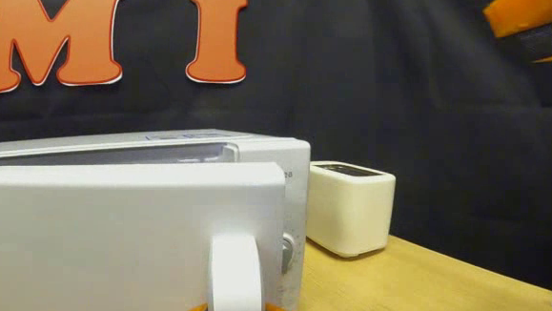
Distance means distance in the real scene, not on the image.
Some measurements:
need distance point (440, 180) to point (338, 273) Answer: In the real scene, point (440, 180) and point (338, 273) are separated by 58.9 centimetres, point to point.
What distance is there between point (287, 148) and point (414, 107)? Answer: A string stretched from point (287, 148) to point (414, 107) would measure 82.3 centimetres.
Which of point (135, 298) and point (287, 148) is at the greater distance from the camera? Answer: Between point (135, 298) and point (287, 148), the object deeper in the scene is point (287, 148).
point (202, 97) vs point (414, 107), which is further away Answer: Between point (202, 97) and point (414, 107), the object deeper in the scene is point (414, 107).
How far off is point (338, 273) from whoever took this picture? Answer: Point (338, 273) appears at a camera distance of 44.6 centimetres.
